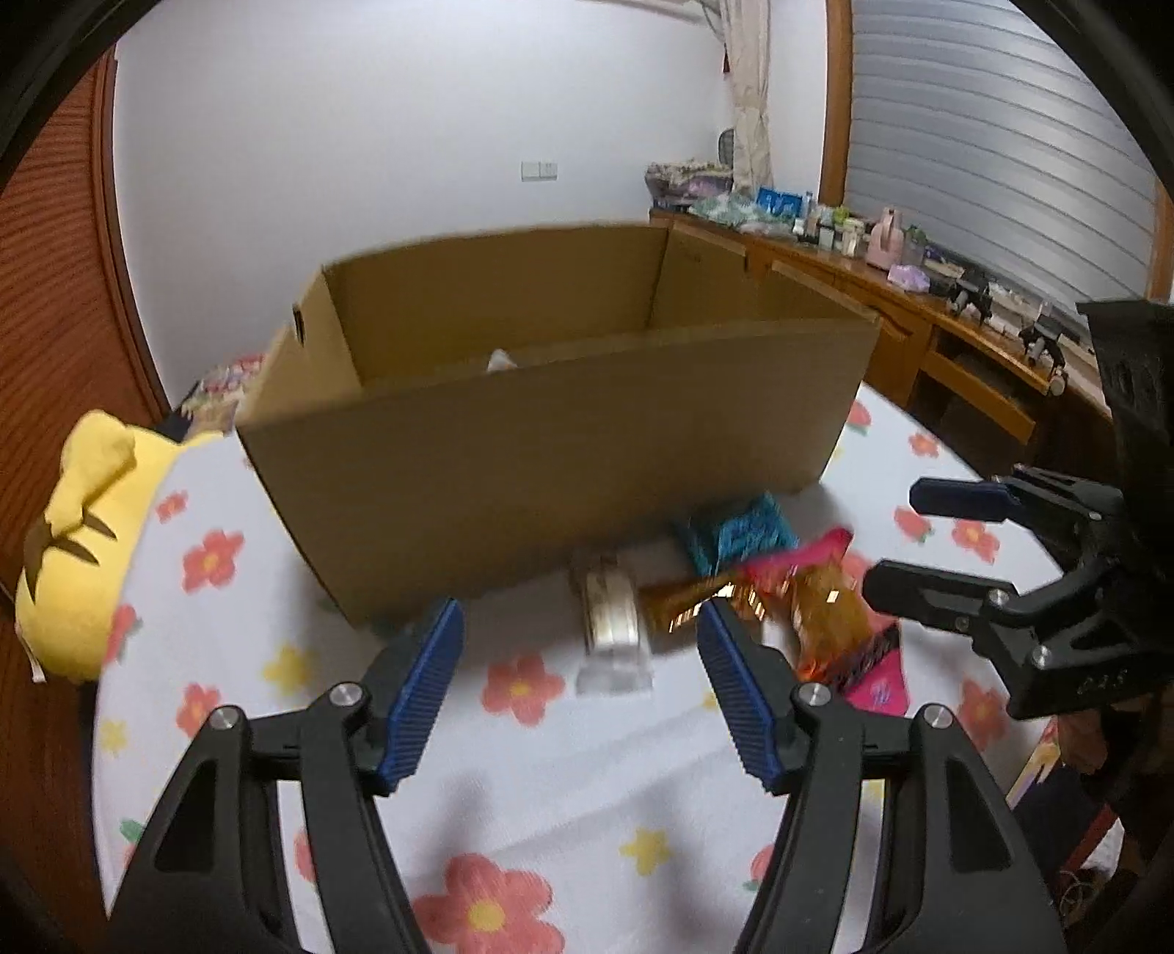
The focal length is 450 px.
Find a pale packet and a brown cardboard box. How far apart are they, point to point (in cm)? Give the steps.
Pale packet: pixel (613, 632), depth ≈ 18.8 cm
Brown cardboard box: pixel (558, 456), depth ≈ 17.2 cm
Difference in the image plane ≈ 7.8 cm
Depth difference = 18.8 − 17.2 = 1.6 cm
Straight-line distance = √(difference in the image plane² + depth difference²) = √(7.8² + 1.6²) = 8.0 cm
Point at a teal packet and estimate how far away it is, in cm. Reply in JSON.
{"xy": [738, 533], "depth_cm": 23.0}
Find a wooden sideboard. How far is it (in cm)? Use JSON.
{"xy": [954, 323], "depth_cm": 85.0}
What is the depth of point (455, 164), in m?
1.494
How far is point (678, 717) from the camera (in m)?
0.171
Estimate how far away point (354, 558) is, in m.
0.165
